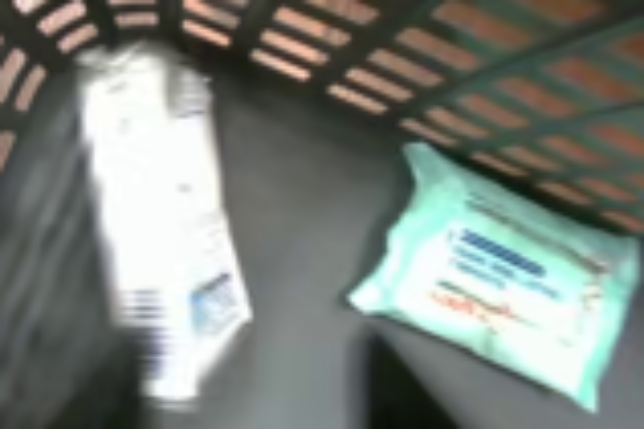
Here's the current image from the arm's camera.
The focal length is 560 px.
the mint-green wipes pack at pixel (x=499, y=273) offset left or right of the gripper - Right by 0.11 m
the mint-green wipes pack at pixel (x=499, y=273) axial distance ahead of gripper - 0.12 m
